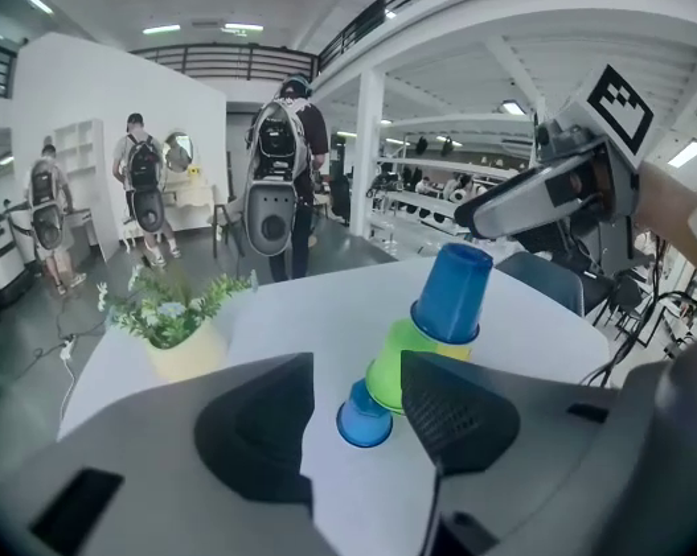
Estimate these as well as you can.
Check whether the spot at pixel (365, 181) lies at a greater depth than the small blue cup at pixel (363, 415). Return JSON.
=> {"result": true}
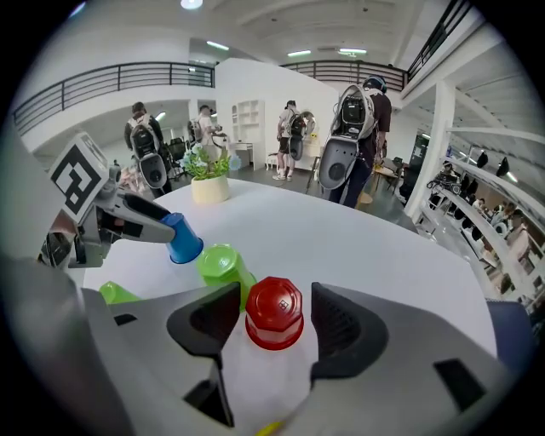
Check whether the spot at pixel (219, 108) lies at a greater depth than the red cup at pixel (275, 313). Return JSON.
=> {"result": true}
